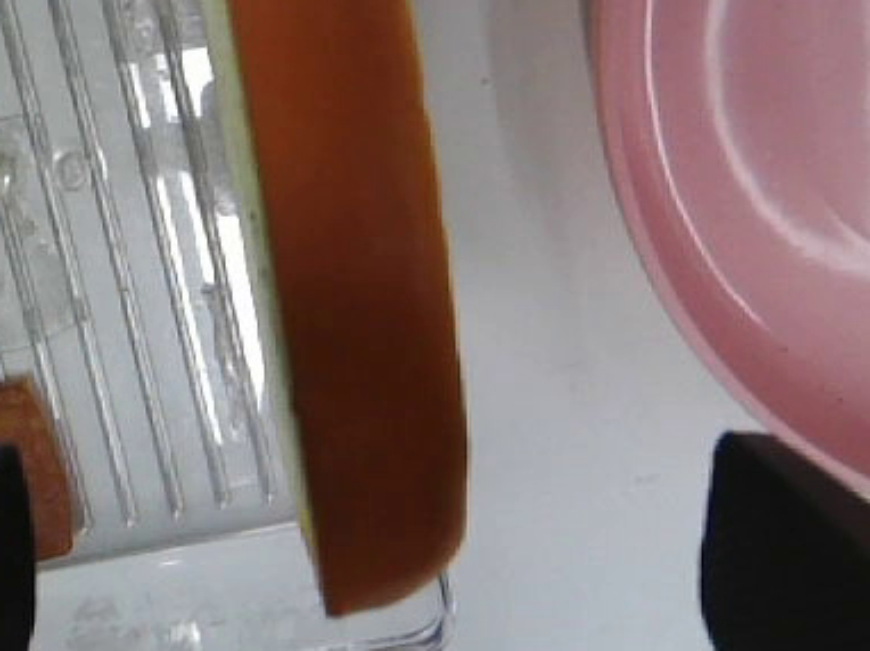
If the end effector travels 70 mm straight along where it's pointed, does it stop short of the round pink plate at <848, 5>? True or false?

True.

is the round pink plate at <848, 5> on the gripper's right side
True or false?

True.

